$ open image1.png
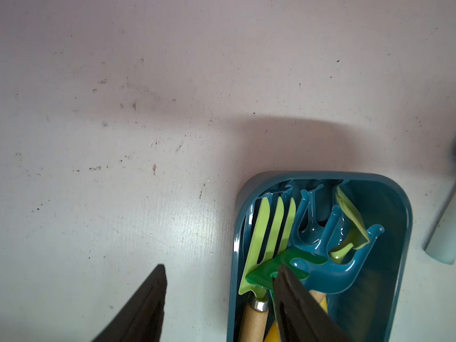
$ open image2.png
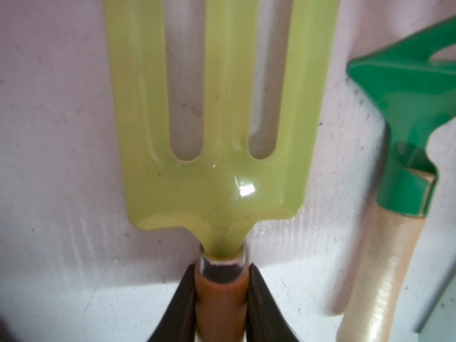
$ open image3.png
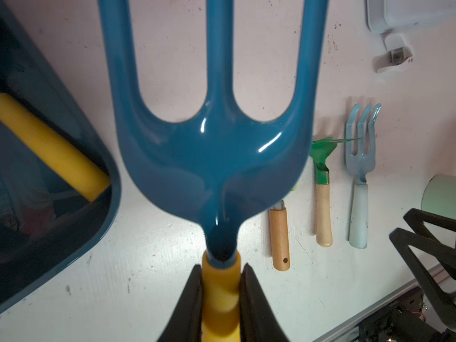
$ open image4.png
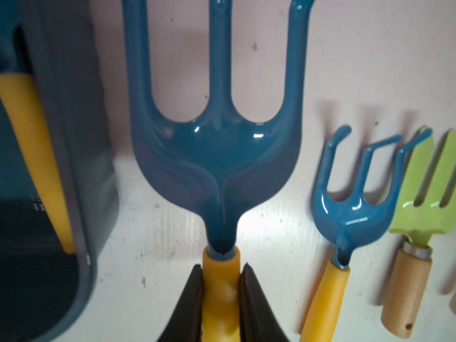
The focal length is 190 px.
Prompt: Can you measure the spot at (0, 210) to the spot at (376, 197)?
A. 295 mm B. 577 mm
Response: A

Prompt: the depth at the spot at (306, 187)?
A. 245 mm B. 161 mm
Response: B

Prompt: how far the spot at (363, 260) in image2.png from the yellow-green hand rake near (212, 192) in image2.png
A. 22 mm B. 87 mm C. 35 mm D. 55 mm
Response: B

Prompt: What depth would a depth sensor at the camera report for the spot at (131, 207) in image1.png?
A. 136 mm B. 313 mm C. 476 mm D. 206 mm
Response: D

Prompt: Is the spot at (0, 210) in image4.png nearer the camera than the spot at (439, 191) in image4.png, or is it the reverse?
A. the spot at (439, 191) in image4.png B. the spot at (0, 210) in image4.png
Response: B

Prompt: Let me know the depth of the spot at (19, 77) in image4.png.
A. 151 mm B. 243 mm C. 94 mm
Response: C

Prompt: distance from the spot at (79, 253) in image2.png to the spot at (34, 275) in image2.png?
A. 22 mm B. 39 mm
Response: A

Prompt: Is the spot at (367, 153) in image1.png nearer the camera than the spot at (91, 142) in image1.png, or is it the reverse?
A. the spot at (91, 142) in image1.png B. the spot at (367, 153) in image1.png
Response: A

